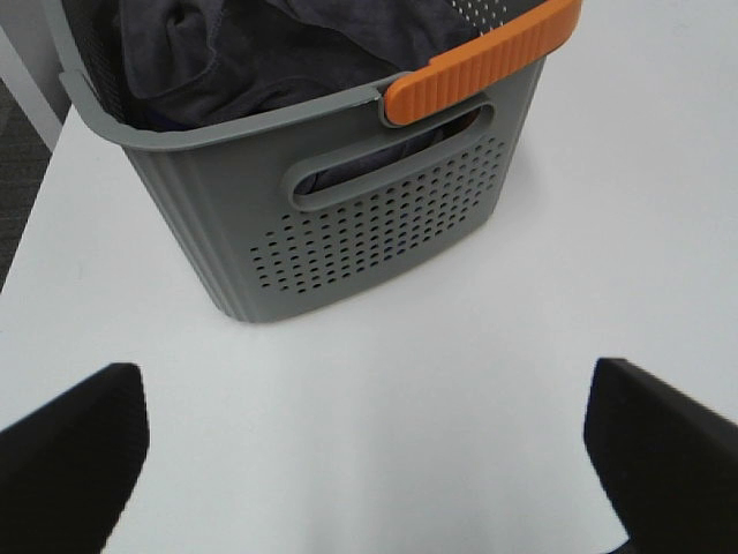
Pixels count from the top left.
- the grey perforated basket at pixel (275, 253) depth (m): 0.323
- sideways offset of the grey perforated basket from fingertips (m): 0.049 to the left
